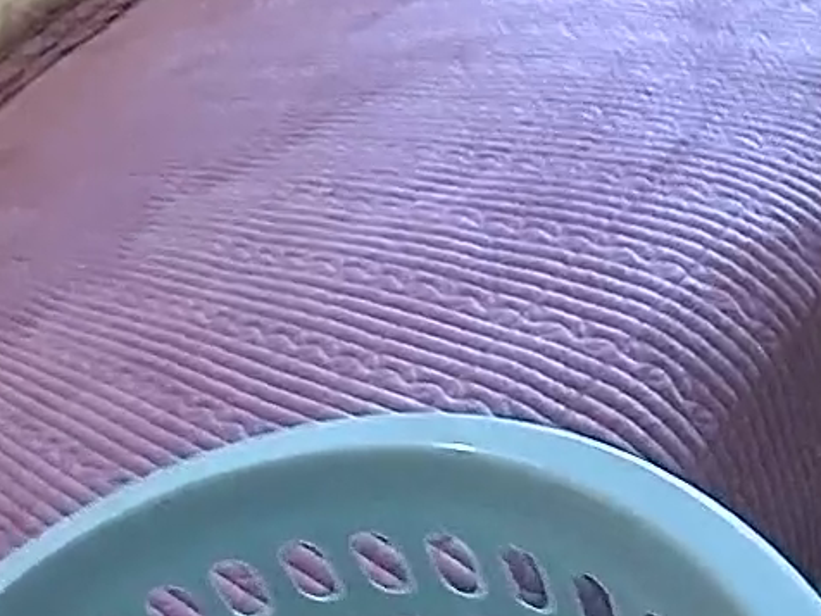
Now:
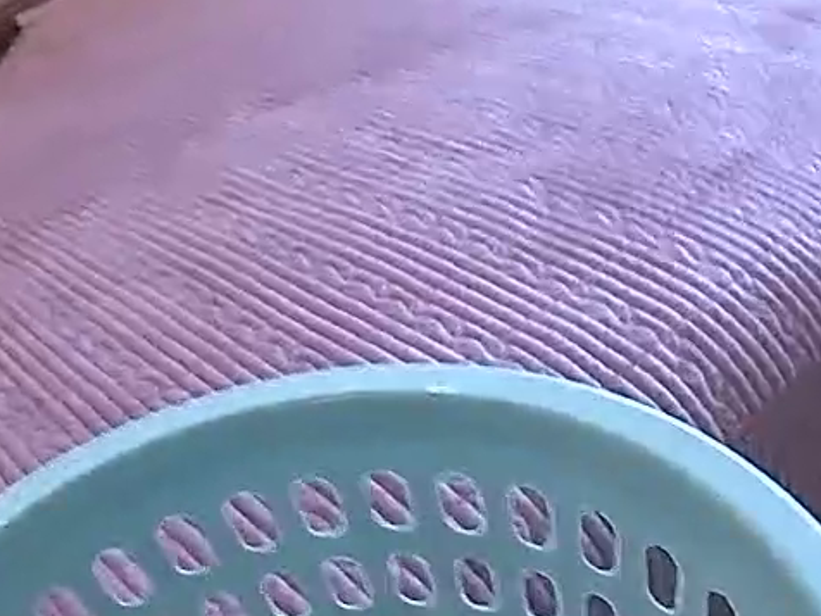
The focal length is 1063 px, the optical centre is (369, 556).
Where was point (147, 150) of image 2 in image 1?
[96, 249]
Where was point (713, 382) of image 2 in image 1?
[681, 382]
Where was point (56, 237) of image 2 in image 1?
[17, 350]
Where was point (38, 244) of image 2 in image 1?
[2, 359]
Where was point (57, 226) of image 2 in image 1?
[18, 339]
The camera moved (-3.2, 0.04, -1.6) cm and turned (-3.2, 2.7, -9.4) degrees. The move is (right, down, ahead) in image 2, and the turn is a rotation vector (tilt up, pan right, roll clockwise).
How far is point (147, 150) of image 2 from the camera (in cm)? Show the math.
In image 1: (96, 249)
Lens distortion: too large to triangulate
Depth ≈ 83.4 cm
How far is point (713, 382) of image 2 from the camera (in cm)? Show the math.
In image 1: (681, 382)
Lens distortion: too large to triangulate
Depth ≈ 50.7 cm
